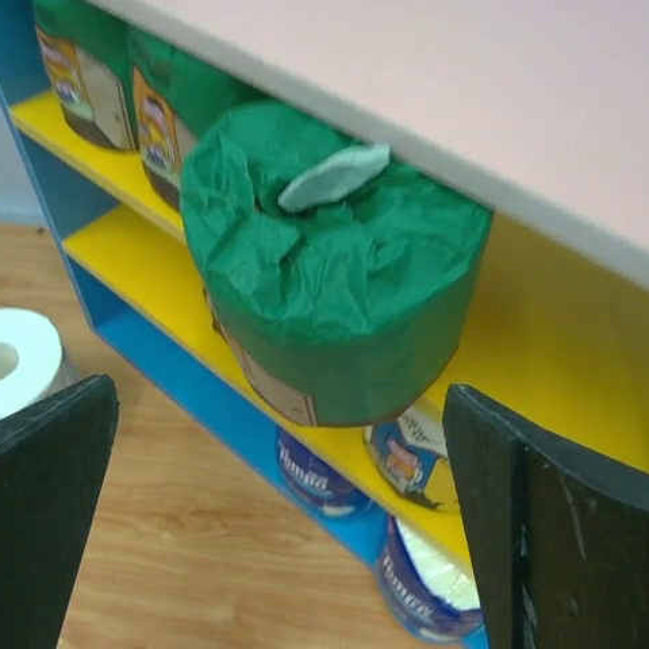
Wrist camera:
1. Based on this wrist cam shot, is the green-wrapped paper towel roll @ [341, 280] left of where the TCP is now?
no
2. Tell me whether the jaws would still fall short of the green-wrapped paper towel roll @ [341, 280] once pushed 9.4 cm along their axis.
no
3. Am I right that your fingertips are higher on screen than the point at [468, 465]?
yes
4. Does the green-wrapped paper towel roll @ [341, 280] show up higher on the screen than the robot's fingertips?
yes
